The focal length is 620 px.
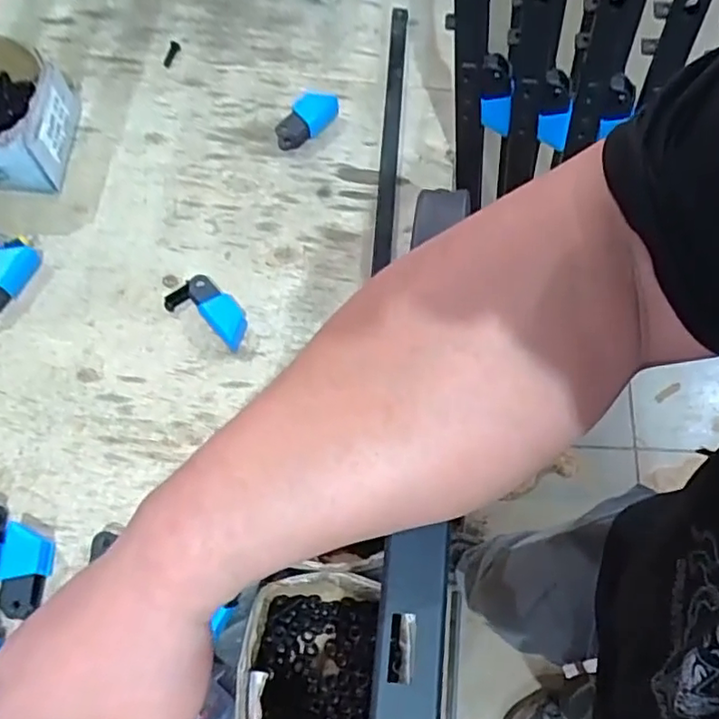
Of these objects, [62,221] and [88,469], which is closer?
[88,469]

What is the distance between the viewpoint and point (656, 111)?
228mm

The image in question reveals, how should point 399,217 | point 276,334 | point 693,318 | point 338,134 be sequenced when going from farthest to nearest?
1. point 338,134
2. point 399,217
3. point 276,334
4. point 693,318

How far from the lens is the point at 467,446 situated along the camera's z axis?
0.771ft

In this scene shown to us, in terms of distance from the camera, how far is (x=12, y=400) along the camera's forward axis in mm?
704

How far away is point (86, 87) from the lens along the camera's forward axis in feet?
3.168

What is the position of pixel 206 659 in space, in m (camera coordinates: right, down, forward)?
(-0.063, 0.126, 0.254)

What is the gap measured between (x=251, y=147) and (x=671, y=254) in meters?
0.748

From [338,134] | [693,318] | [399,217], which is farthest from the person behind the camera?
[338,134]

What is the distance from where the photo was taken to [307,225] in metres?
0.802

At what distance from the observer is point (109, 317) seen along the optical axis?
752 millimetres

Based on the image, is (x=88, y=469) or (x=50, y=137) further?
(x=50, y=137)

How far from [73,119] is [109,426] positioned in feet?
1.477

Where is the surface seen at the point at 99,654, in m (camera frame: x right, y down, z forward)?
(-0.100, 0.115, 0.240)

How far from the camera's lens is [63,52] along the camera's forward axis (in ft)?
3.293

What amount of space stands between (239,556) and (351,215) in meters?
0.625

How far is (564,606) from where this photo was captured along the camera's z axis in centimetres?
62.3

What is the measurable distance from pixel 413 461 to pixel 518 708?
47.44 inches

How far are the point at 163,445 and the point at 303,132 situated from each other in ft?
1.518

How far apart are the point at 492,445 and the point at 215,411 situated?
19.22 inches

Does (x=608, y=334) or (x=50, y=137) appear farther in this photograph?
(x=50, y=137)

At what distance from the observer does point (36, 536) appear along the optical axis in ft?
1.986

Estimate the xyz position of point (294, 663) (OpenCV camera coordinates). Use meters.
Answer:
(-0.058, 0.277, 0.542)
